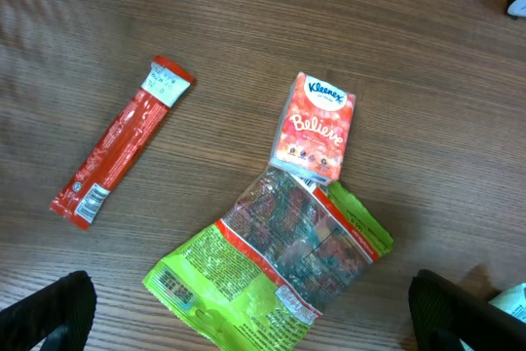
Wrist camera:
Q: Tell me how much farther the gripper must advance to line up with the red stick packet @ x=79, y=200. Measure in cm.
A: 15 cm along the approach axis.
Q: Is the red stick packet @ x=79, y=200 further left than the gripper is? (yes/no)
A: yes
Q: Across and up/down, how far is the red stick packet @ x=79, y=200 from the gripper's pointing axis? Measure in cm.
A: Shift 14 cm to the left and 6 cm down.
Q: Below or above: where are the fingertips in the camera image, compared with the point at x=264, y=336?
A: The fingertips appear above the point at x=264, y=336 in the camera image.
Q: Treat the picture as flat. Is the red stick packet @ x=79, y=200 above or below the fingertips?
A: In the picture, the red stick packet @ x=79, y=200 is above the fingertips.
